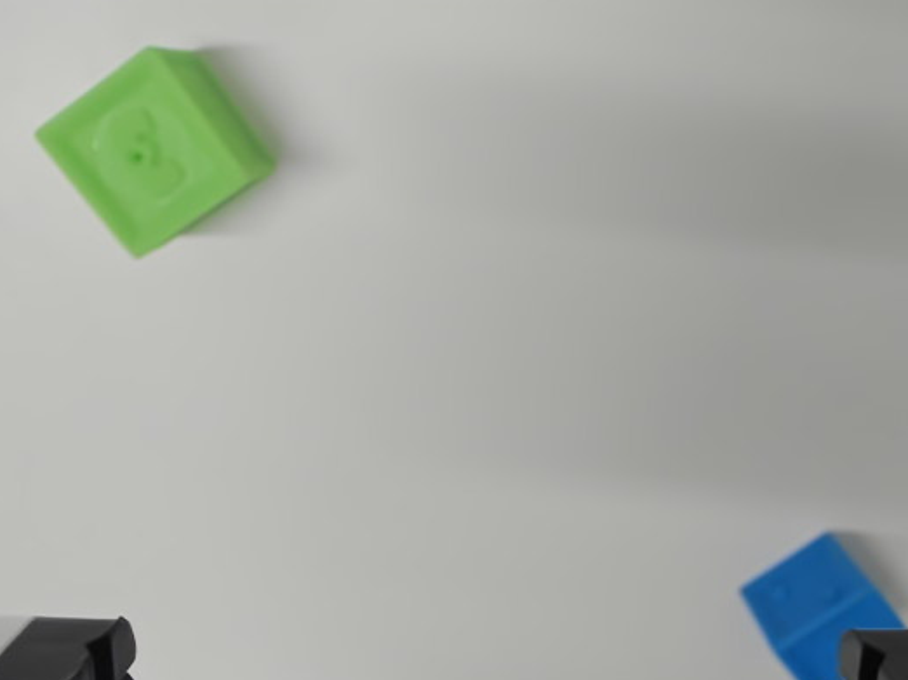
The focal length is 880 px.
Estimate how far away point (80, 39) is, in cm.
35.2
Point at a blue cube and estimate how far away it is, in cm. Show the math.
Location: (818, 604)
Opposite edges: (776, 654), (876, 588)
Span in the image = √((876 − 776)² + (654 − 588)²) = 120 px
Real span ≈ 5.3 cm
Distance from the camera = focal length × real span / span in the image = 880 × 5.3 / 120 = 38.9 cm
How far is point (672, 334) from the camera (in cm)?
40.0
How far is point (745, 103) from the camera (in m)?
0.367
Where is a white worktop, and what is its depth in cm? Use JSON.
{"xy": [508, 376], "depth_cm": 40.4}
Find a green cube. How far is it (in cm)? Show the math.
Location: (150, 148)
Opposite edges: (87, 202), (230, 94)
Span in the image = √((230 − 87)² + (202 − 94)²) = 179 px
Real span ≈ 7.1 cm
Distance from the camera = focal length × real span / span in the image = 880 × 7.1 / 179 = 34.9 cm
